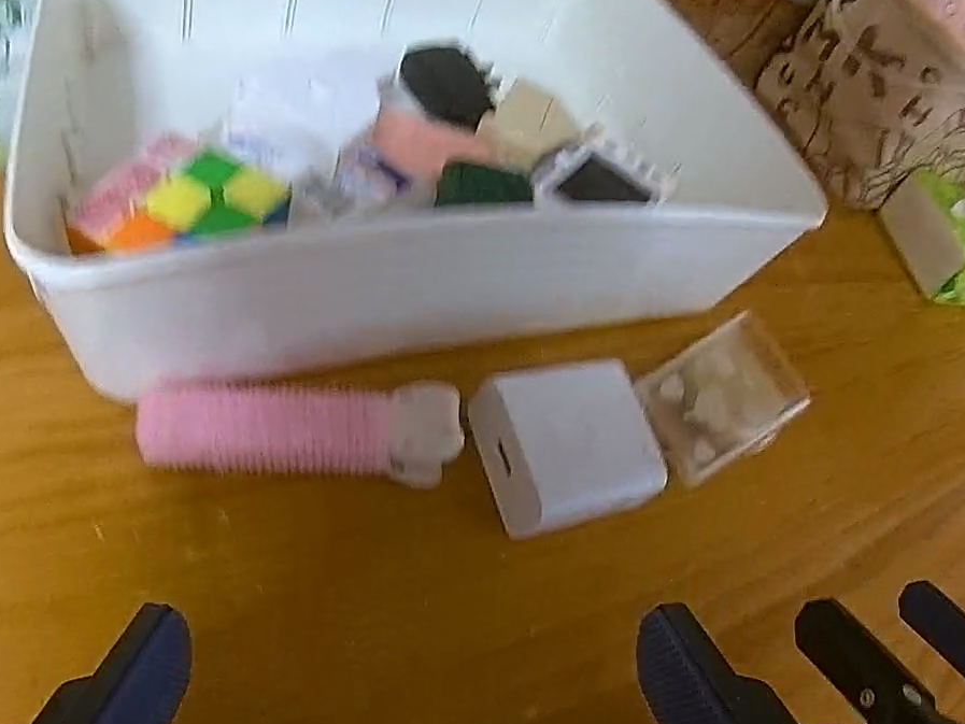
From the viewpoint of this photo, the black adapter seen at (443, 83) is 30.2 cm away.
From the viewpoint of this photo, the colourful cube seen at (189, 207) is 19.0 cm away.
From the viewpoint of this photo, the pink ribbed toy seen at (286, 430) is 20.4 cm away.
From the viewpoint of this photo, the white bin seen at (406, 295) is 20.3 cm away.
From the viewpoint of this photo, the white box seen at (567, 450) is 21.6 cm away.
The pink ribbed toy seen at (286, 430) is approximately 2.8 cm in width.
